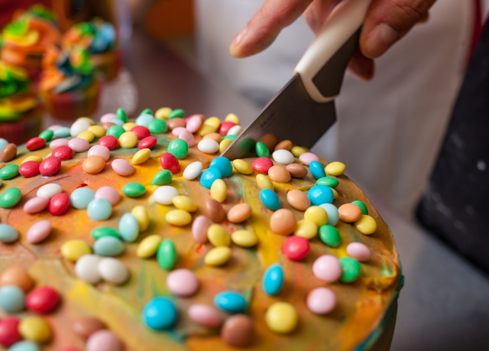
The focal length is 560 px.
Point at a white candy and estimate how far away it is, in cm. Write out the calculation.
Position in the image: (113, 271)
Opposite edges: (98, 262), (127, 279)
Size in the image = sqrt((127 - 98)^2 + (279 - 262)^2) = 34 px
Actual size ≈ 1.3 cm
Depth = focal length * actual size / size in the image = 560 * 1.3 / 34 = 21.4 cm
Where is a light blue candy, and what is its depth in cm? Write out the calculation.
Position in the image: (160, 313)
Opposite edges: (142, 317), (176, 310)
Size in the image = sqrt((176 - 142)^2 + (317 - 310)^2) = 35 px
Actual size ≈ 1.3 cm
Depth = focal length * actual size / size in the image = 560 * 1.3 / 35 = 20.8 cm
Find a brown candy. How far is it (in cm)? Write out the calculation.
Position in the image: (238, 331)
Opposite edges: (222, 340), (252, 323)
Size in the image = sqrt((252 - 222)^2 + (340 - 323)^2) = 34 px
Actual size ≈ 1.3 cm
Depth = focal length * actual size / size in the image = 560 * 1.3 / 34 = 21.4 cm
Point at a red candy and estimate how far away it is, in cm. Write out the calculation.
Position in the image: (43, 300)
Opposite edges: (25, 302), (59, 297)
Size in the image = sqrt((59 - 25)^2 + (302 - 297)^2) = 34 px
Actual size ≈ 1.3 cm
Depth = focal length * actual size / size in the image = 560 * 1.3 / 34 = 21.4 cm
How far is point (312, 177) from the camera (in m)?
0.290
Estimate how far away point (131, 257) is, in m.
0.229
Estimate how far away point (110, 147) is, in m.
0.283
